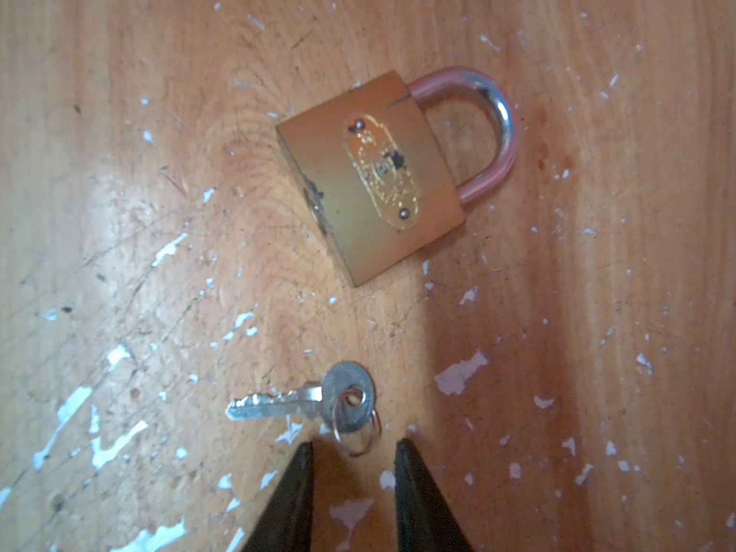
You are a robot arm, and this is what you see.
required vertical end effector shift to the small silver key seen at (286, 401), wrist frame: up 0.4 inches
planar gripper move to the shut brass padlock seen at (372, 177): right 0.2 inches; up 2.8 inches
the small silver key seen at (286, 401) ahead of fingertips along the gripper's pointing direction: 0.4 inches
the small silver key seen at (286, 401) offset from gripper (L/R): left 0.8 inches
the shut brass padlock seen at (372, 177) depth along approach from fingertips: 1.1 inches
